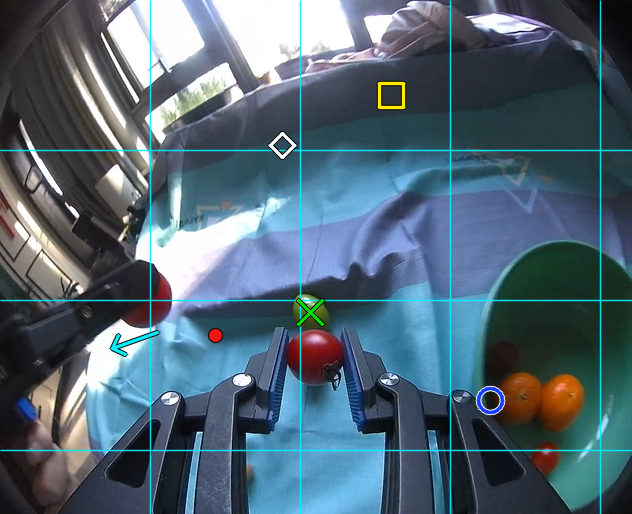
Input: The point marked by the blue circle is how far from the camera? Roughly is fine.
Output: Approximately 13 cm.
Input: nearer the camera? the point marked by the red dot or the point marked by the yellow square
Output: The point marked by the red dot.
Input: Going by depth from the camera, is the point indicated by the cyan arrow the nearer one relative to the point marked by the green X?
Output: Nope.
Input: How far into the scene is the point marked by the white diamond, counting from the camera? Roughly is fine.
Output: Approximately 46 cm.
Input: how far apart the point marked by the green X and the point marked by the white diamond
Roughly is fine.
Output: Approximately 38 cm.
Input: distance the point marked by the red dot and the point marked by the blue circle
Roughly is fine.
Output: Approximately 30 cm.
